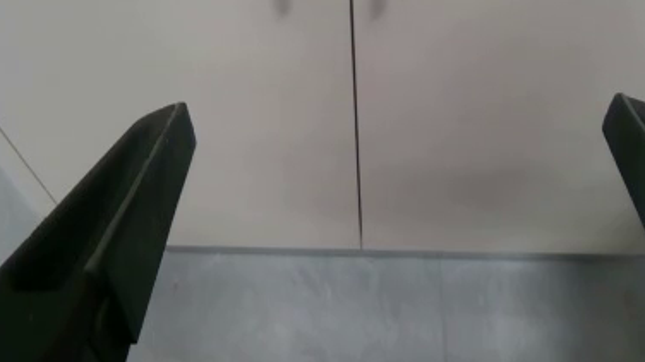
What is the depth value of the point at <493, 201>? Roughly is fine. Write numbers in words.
sixty-seven centimetres
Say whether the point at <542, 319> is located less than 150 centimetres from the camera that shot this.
yes
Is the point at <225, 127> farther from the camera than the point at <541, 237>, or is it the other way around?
the point at <541, 237>
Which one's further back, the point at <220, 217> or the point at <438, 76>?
the point at <220, 217>
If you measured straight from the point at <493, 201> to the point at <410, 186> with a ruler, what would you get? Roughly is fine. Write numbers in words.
eleven centimetres
